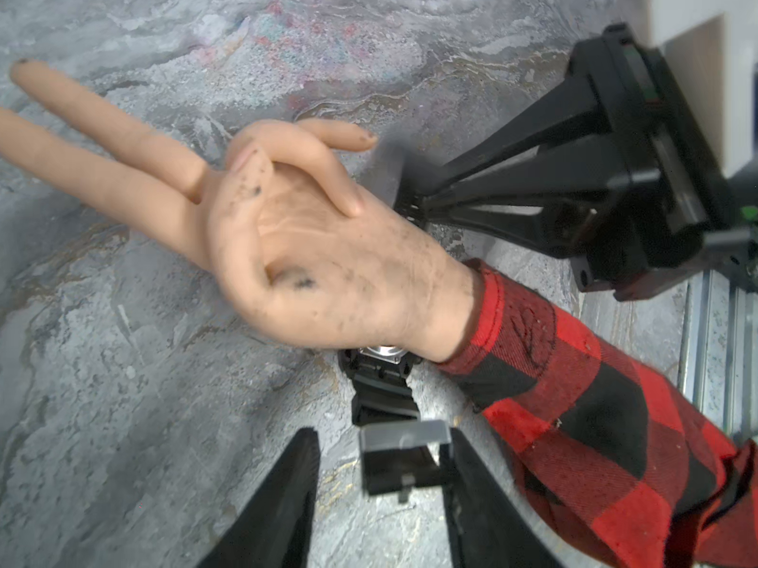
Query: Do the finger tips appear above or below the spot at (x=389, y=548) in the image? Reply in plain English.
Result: The finger tips appear above the spot at (x=389, y=548) in the image.
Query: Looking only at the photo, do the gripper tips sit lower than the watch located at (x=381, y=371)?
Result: Yes.
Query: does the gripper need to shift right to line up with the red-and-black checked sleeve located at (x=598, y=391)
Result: yes
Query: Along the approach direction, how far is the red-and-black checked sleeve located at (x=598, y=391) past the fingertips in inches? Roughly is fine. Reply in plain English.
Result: 2 in.
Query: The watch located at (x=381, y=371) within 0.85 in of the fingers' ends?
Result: no
